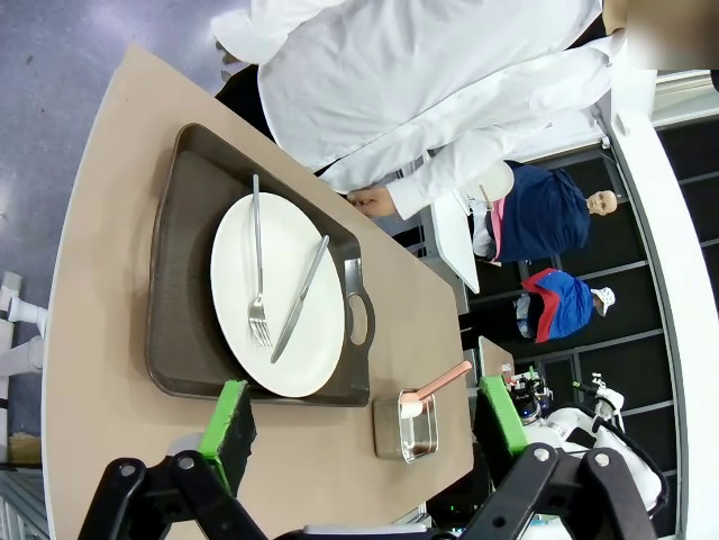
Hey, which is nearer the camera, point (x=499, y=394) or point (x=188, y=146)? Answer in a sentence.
Point (x=499, y=394) is nearer.
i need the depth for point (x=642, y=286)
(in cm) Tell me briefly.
About 387.2 cm.
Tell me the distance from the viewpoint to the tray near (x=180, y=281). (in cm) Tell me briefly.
About 37.9 cm.
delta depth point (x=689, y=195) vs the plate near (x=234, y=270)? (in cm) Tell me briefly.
Estimated 305.4 cm.
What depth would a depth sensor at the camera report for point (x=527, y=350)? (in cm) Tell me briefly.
Depth: 450.7 cm.
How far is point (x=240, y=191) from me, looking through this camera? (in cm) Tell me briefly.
About 48.6 cm.
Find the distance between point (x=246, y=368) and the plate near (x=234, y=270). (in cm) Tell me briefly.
About 10.8 cm apart.
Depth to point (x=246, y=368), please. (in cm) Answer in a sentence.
The camera is 40.7 cm from point (x=246, y=368).
